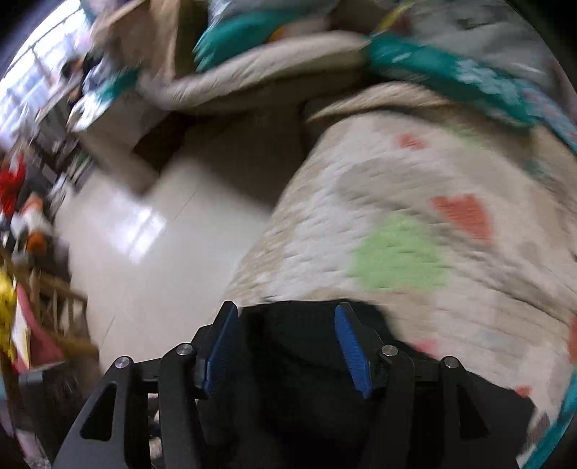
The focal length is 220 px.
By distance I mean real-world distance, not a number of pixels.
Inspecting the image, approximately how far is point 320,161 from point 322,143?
50 mm

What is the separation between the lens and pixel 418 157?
0.760ft

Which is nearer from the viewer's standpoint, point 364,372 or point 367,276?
point 364,372

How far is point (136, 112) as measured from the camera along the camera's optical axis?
2.050 feet

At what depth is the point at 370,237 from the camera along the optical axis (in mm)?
207

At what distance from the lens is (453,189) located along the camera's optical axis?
0.204m

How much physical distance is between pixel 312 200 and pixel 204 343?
0.203 meters

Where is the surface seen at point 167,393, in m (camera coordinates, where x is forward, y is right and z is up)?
(0.050, -0.036, -0.045)

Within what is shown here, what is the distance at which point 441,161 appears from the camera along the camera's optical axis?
22.3 cm

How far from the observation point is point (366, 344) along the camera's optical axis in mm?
79

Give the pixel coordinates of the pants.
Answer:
[289, 346]

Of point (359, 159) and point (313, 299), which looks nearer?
point (313, 299)

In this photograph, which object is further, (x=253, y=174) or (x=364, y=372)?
(x=253, y=174)

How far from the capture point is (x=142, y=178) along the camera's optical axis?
810 millimetres

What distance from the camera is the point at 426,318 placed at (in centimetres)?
16.5

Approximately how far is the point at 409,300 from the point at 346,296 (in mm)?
60

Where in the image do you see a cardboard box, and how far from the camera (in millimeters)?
(144, 119), 679 millimeters

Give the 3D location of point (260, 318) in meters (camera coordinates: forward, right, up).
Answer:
(0.184, -0.022, -0.061)

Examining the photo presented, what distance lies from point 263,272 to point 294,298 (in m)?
0.048
